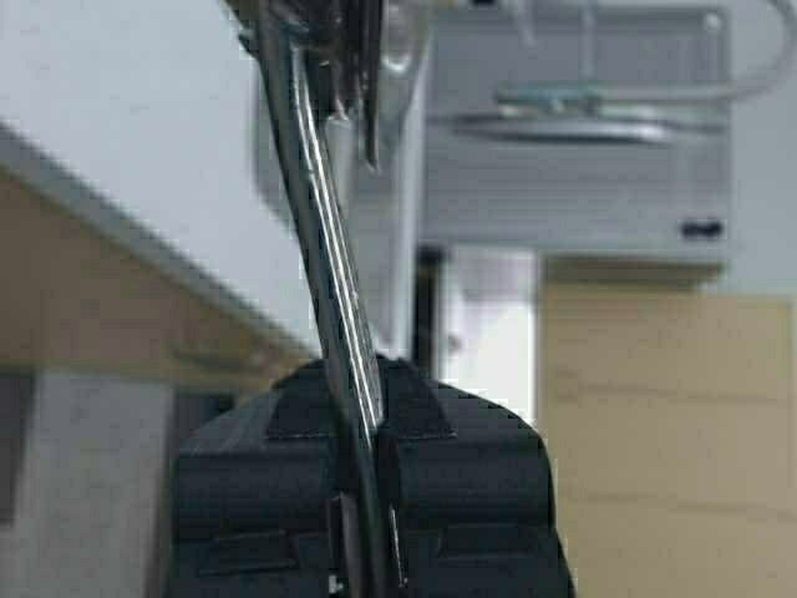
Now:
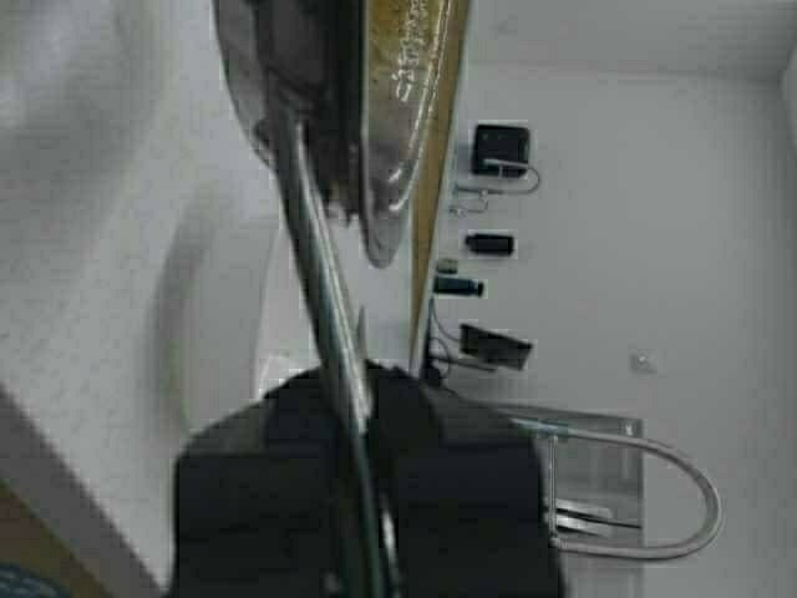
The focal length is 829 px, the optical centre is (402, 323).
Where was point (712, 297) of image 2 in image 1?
out of view
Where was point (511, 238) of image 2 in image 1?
out of view
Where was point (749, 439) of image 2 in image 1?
out of view
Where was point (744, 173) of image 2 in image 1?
out of view
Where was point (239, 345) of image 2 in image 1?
out of view
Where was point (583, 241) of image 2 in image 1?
out of view
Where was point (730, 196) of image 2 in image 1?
out of view
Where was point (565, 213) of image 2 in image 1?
out of view
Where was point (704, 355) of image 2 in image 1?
out of view
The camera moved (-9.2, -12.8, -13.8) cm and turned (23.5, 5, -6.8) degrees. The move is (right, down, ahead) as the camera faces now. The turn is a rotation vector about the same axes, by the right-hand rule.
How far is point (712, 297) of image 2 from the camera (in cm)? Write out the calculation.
Match in image 1: out of view, so can't triangulate
Estimated depth ≈ 406.8 cm
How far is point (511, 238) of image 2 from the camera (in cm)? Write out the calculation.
Match in image 1: out of view, so can't triangulate
Estimated depth ≈ 421.4 cm
